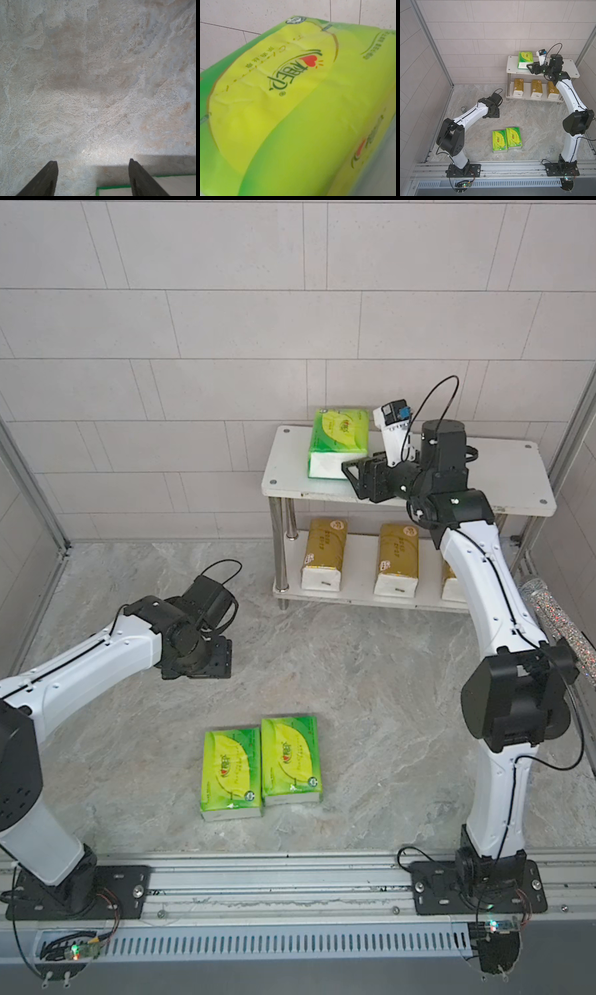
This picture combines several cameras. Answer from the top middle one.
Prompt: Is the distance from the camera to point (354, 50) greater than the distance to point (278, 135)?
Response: yes

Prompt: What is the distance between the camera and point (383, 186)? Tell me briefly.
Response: The depth is 131mm.

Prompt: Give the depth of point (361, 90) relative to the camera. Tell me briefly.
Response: The camera is 105mm from point (361, 90).

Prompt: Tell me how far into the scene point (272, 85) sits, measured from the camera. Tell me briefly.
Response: Roughly 116mm.

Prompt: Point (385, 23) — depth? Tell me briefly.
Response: That's 245mm.

